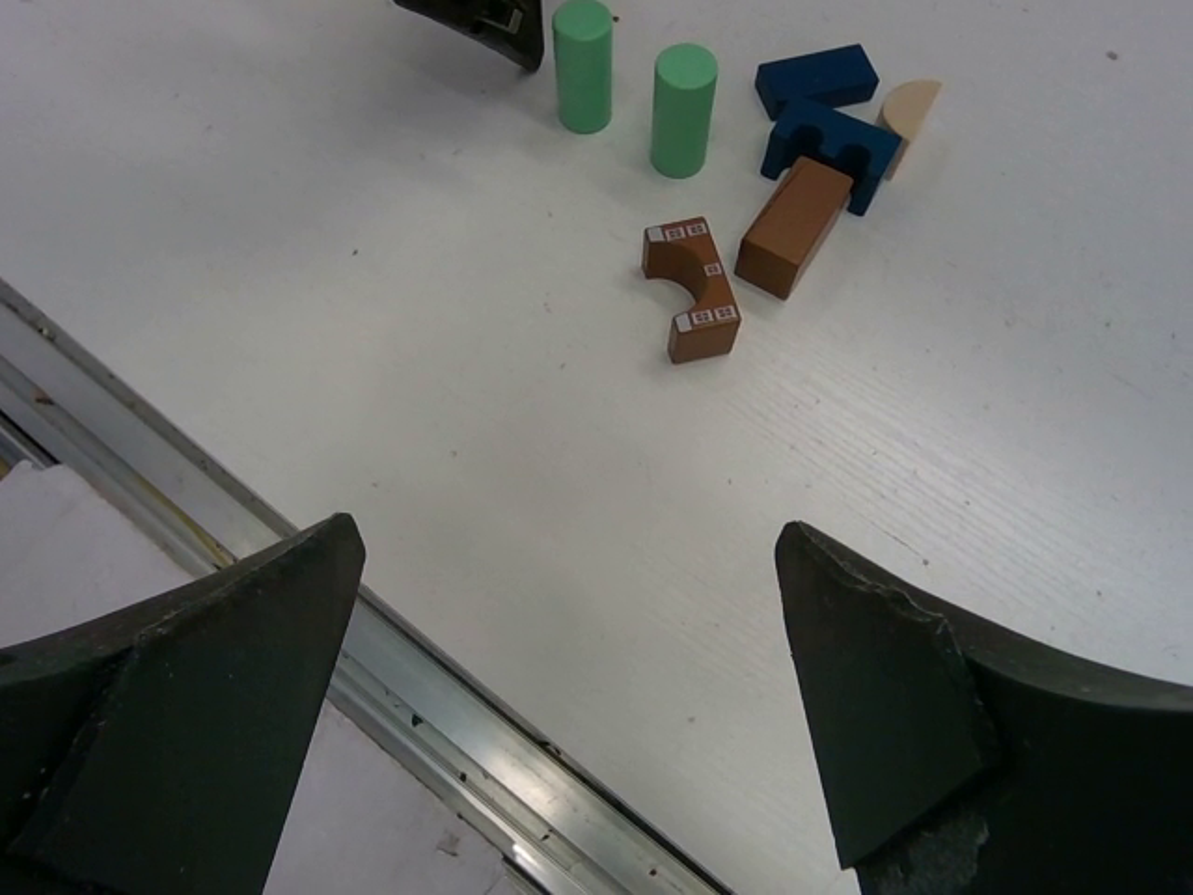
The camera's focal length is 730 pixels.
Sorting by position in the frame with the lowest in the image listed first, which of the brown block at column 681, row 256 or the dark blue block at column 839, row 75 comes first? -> The brown block.
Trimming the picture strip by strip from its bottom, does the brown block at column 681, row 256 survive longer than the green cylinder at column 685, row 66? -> No.
